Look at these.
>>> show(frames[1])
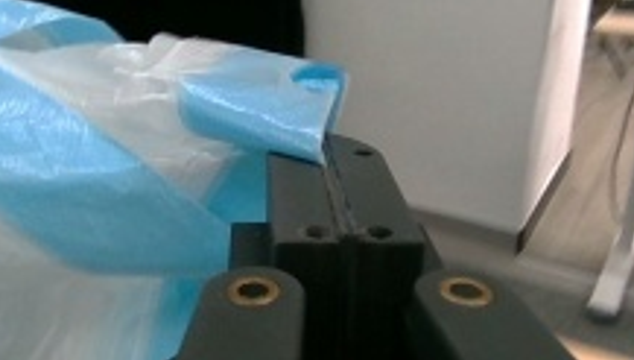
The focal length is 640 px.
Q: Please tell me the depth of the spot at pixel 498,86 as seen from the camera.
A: About 1.83 m.
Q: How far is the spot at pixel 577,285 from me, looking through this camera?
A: About 1.82 m.
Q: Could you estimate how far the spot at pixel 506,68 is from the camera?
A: About 1.81 m.
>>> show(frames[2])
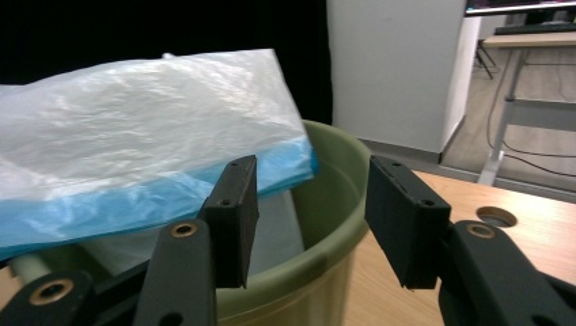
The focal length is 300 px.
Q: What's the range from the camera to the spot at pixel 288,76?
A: About 1.65 m.
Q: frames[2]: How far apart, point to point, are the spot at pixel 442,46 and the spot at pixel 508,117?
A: About 0.52 m.
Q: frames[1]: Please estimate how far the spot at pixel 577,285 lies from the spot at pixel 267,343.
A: About 1.91 m.
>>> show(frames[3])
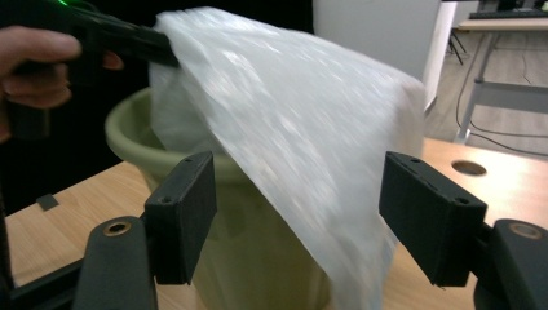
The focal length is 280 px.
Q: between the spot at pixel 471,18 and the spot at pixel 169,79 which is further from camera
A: The spot at pixel 471,18.
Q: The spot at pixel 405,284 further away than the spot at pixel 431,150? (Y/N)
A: N.
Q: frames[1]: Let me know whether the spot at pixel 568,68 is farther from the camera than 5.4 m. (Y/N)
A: N.
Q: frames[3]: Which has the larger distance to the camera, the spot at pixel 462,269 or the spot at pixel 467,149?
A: The spot at pixel 467,149.
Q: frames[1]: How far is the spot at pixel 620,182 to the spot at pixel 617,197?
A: About 0.15 m.
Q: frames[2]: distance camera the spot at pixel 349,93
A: About 1.96 m.
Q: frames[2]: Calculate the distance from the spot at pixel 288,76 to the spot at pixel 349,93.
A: About 0.51 m.
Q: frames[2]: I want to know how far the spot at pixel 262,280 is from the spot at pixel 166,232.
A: About 0.07 m.
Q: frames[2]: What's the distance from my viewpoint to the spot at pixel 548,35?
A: About 1.18 m.
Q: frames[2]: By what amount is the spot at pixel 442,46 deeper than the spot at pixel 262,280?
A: About 1.43 m.
